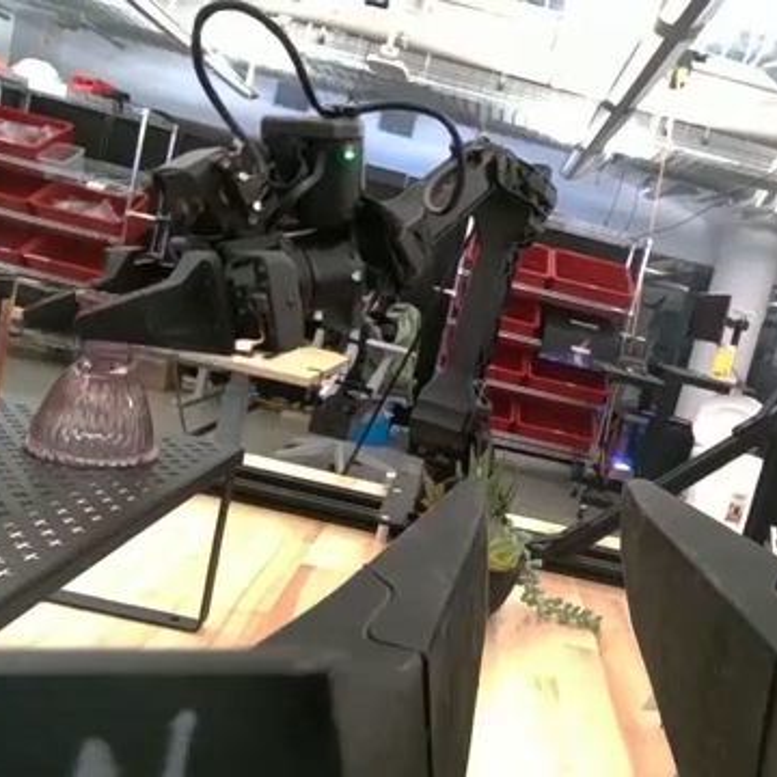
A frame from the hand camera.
Given the gripper's current pointing direction, how far ahead of the fingertips is the holder located at (89, 409), in metres? Just the number.
Answer:
0.266
The holder located at (89, 409), left or right of the fingertips, and how much, in metres?
Answer:
0.239 to the left
